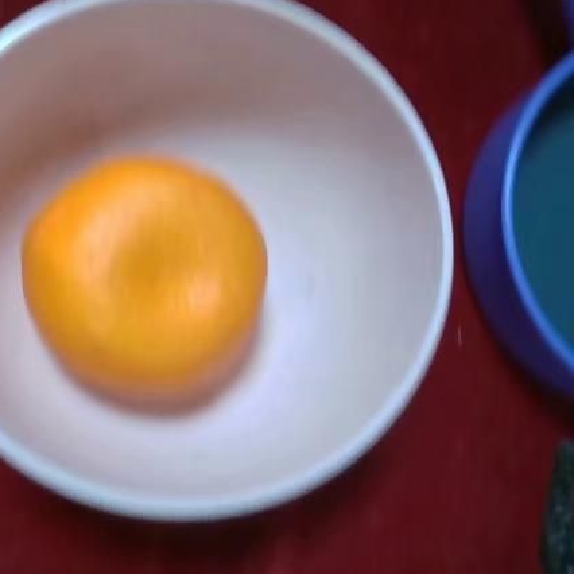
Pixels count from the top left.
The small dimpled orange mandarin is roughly 7.0cm across.
